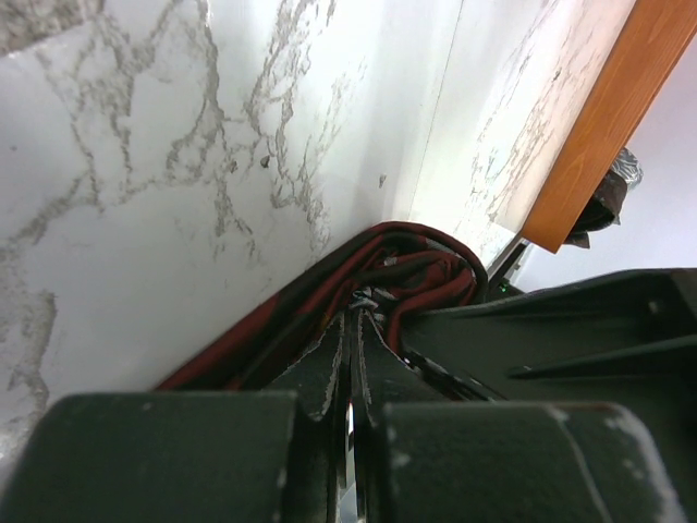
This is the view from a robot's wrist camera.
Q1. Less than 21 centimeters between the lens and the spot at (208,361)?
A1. yep

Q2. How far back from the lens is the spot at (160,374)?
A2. 9.9 centimeters

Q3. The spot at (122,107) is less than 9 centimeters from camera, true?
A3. yep

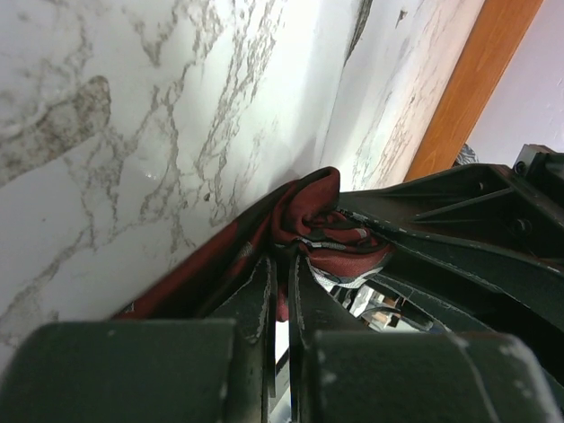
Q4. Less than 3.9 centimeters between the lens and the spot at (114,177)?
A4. nope

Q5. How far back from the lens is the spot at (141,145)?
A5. 7.3 centimeters

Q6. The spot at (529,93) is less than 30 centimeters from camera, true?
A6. nope

